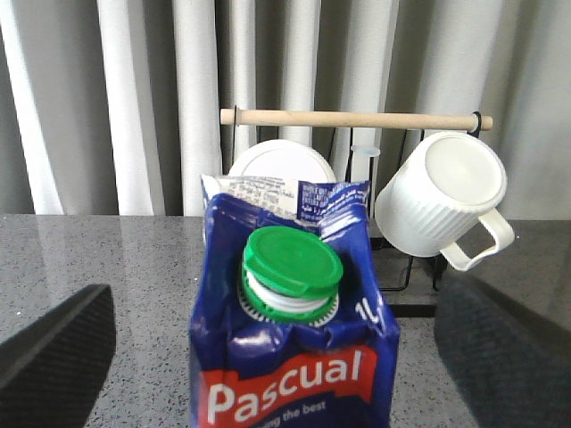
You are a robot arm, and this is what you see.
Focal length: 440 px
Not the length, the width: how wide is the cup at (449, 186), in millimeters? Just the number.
99
